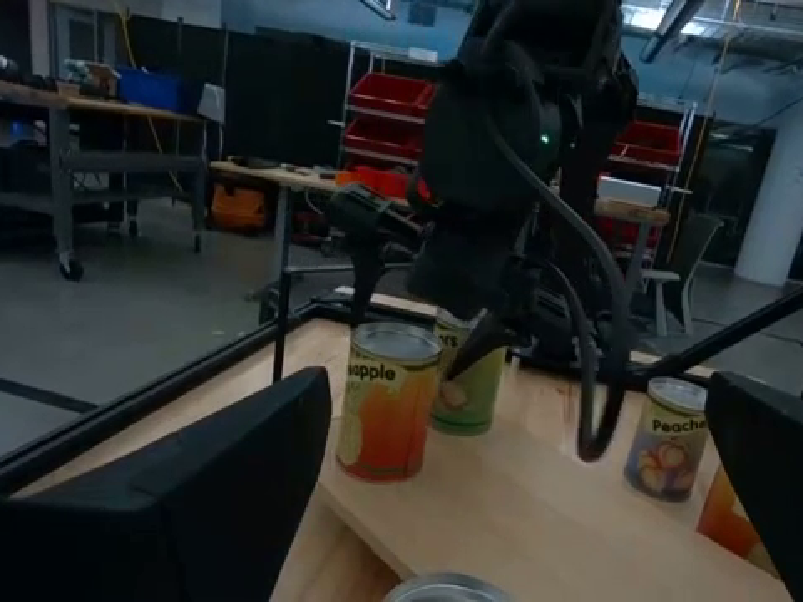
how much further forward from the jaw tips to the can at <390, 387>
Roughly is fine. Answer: 10 in
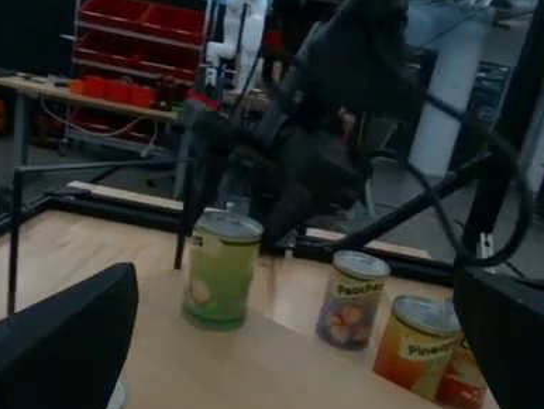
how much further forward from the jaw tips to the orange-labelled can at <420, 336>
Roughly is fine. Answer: 10 in
